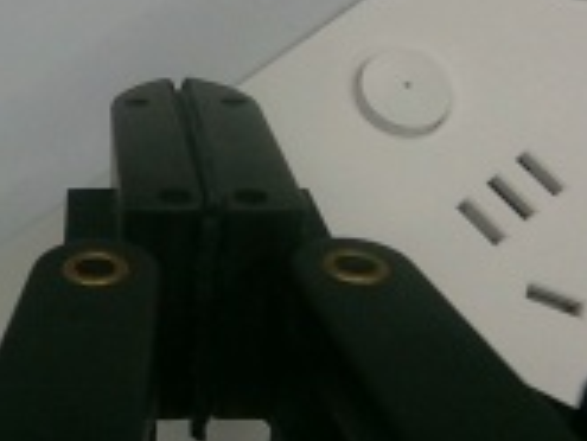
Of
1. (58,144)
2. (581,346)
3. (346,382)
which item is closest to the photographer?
(346,382)

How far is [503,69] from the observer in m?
0.132

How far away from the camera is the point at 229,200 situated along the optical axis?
84 mm

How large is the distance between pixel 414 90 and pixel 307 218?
0.043 metres

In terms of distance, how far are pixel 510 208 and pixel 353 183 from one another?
0.075 feet

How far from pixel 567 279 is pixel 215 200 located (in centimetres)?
5.9

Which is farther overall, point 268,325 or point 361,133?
point 361,133

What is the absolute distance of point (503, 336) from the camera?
11.6cm

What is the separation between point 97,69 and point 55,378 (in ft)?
0.345

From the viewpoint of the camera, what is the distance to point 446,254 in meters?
0.118

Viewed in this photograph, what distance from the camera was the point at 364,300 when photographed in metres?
0.075

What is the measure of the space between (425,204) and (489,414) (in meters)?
0.060

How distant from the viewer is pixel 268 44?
16.2cm

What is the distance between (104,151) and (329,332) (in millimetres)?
89

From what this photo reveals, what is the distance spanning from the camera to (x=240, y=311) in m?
0.086

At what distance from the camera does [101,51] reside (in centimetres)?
15.5

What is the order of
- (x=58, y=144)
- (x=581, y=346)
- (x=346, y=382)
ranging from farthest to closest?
1. (x=58, y=144)
2. (x=581, y=346)
3. (x=346, y=382)

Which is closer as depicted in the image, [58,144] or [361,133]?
[361,133]

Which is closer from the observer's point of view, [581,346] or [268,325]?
[268,325]

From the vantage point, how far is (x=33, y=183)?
142 mm

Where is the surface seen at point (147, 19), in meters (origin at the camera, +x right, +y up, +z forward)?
(-0.031, 0.043, 0.160)

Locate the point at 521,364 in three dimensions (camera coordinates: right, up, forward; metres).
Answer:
(0.030, -0.019, 0.114)

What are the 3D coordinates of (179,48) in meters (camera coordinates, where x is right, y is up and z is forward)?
(-0.024, 0.036, 0.158)
